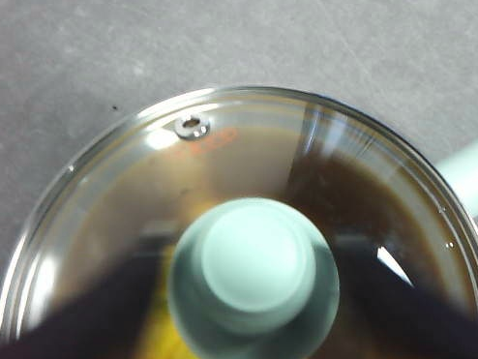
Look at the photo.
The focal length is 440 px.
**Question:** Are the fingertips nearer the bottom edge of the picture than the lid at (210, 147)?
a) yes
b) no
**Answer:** a

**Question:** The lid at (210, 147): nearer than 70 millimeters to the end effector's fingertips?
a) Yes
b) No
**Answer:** a

